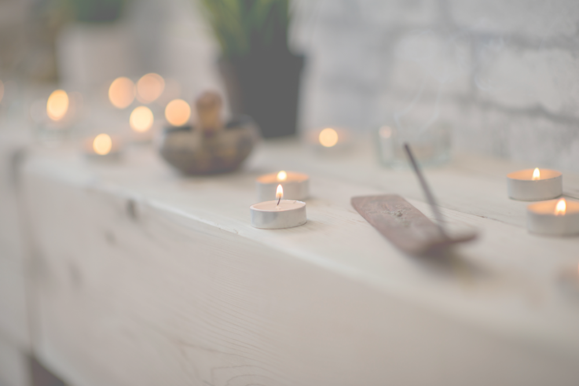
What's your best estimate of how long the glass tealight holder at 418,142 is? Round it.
Maybe 7 cm.
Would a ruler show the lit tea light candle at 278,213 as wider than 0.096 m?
No
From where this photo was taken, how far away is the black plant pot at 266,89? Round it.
Somewhere near 88 cm.
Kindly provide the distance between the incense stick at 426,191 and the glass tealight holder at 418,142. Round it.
23 cm
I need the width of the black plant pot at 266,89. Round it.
Looks like 11 cm.
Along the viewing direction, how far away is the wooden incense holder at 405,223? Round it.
Somewhere near 51 cm.
